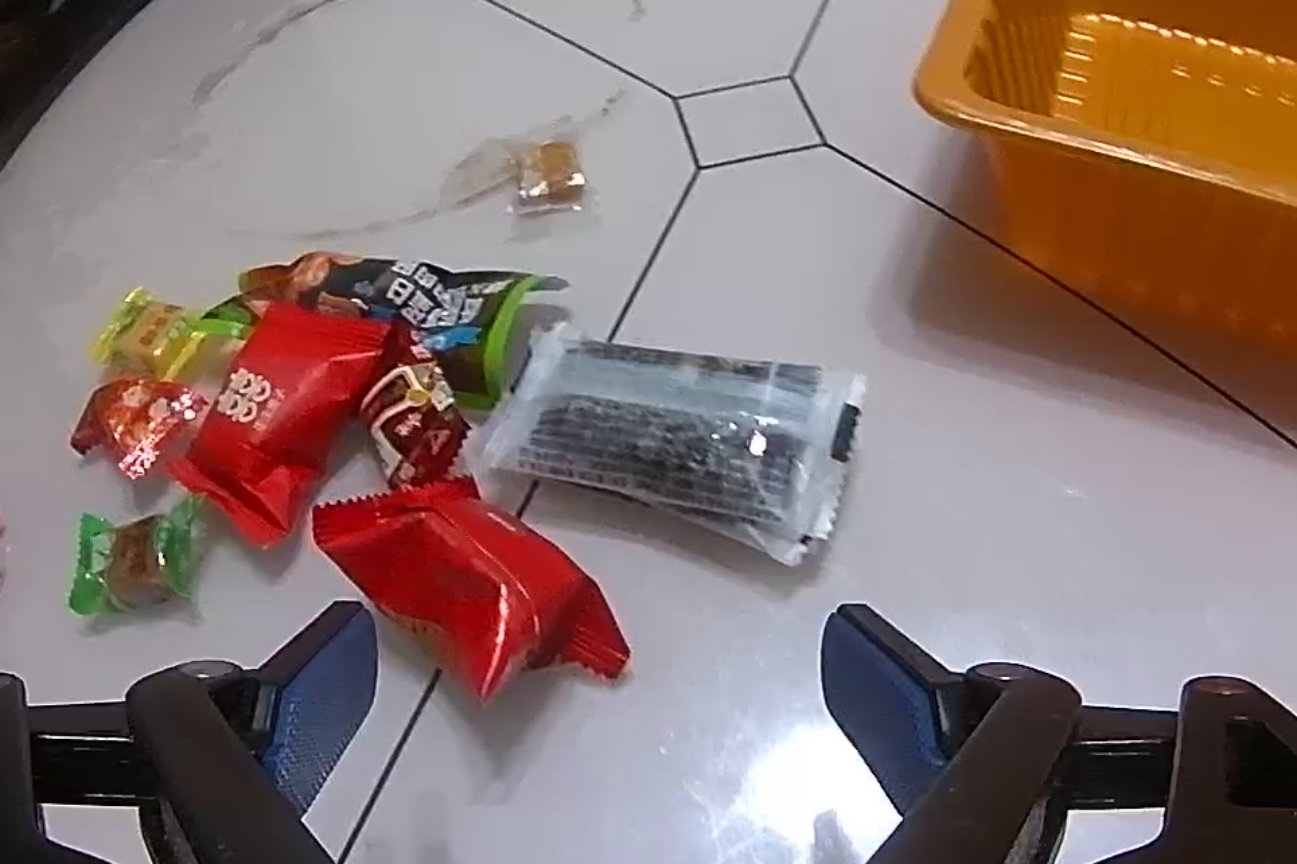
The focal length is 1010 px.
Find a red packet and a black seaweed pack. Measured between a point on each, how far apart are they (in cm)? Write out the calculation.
Red packet: pixel (480, 595), depth ≈ 20.3 cm
Black seaweed pack: pixel (682, 440), depth ≈ 23.3 cm
Difference across the image ≈ 5.3 cm
Depth difference = 23.3 − 20.3 = 3.0 cm
Straight-line distance = √(difference across the image² + depth difference²) = √(5.3² + 3.0²) = 6.1 cm
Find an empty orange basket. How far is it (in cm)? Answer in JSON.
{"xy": [1274, 124], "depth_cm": 29.8}
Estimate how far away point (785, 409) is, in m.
0.232
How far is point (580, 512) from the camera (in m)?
0.253
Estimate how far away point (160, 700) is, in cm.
8.5
